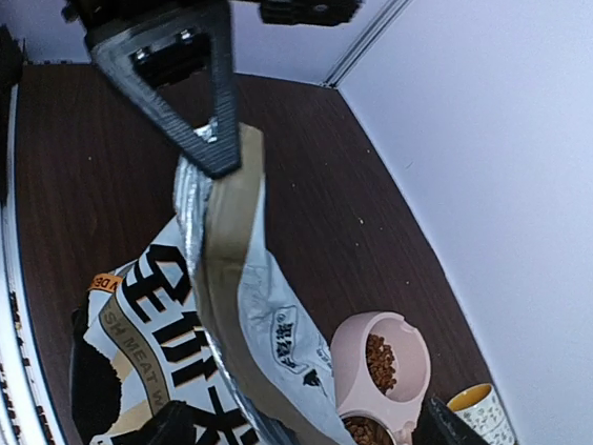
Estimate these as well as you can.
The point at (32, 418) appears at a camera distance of 23.4 cm.
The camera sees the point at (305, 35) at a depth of 71.6 cm.
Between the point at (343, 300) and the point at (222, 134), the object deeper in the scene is the point at (343, 300).
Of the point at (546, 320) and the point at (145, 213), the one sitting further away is the point at (546, 320).
